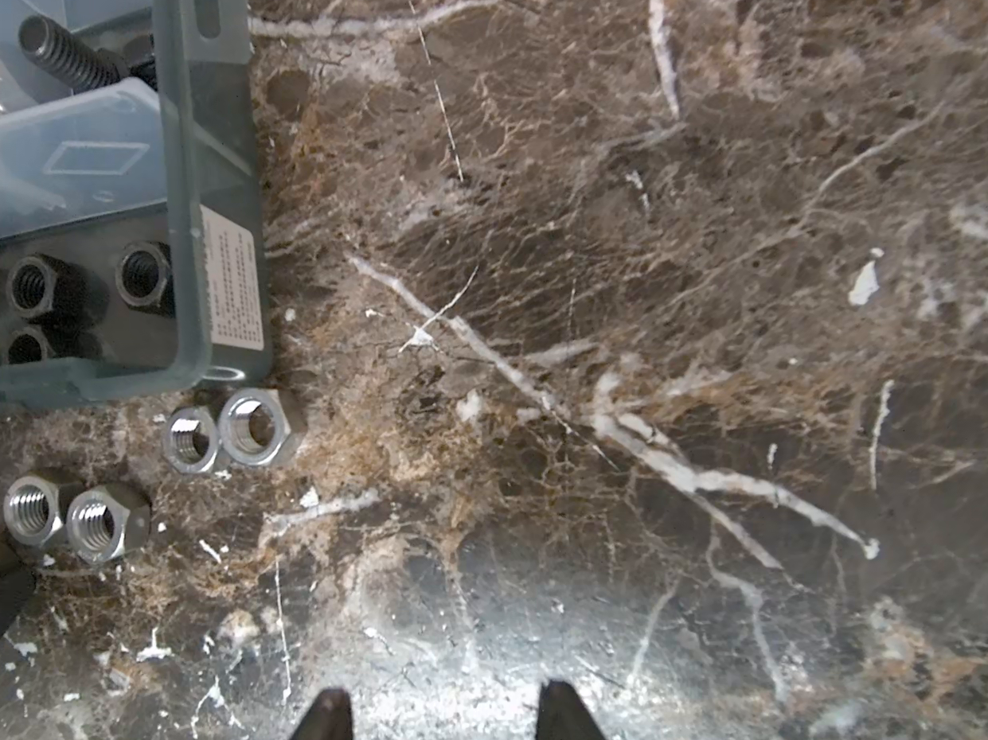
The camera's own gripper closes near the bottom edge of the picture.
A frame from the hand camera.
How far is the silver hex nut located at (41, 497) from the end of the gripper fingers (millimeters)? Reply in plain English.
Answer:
Around 184 mm, I'd say.
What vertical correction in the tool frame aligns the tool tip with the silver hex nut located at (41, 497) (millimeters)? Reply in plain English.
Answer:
You'd move 30 mm down.
